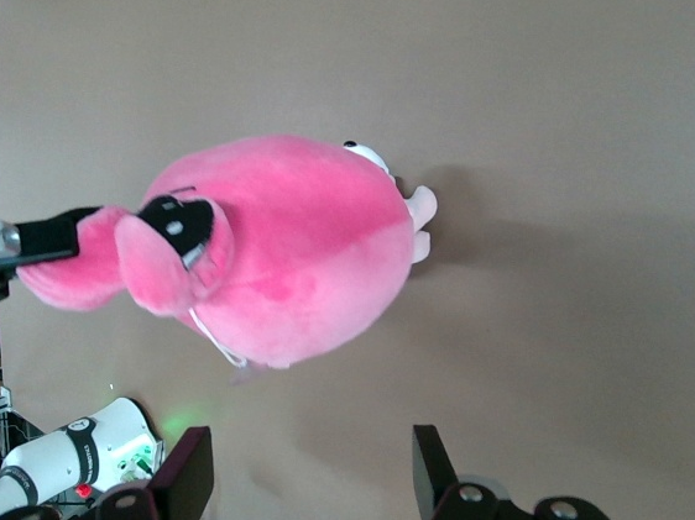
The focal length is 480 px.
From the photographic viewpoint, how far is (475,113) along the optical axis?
1.839 feet

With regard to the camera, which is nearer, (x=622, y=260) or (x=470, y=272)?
(x=622, y=260)

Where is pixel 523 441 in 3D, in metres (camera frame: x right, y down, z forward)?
(0.215, 0.222, 0.577)

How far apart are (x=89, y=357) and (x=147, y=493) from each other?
115.8 cm

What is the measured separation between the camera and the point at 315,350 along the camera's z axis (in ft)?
1.080

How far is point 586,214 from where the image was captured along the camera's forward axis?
51.1 centimetres

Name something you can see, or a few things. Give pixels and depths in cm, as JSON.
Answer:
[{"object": "toy", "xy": [280, 251], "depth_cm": 29.8}]

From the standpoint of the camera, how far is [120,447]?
0.936 metres

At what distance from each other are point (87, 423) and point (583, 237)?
94.7 centimetres

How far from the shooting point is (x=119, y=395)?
41.71 inches

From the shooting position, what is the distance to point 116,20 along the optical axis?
2.943 ft

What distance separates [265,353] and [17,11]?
1.212m

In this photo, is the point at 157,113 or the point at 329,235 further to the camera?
the point at 157,113

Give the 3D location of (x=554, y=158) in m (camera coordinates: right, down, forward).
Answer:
(0.225, -0.110, 0.521)

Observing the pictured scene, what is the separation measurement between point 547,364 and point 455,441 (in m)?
0.166

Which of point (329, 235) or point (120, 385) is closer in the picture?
point (329, 235)

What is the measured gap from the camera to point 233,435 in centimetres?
86.5

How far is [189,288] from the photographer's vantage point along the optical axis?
276 millimetres
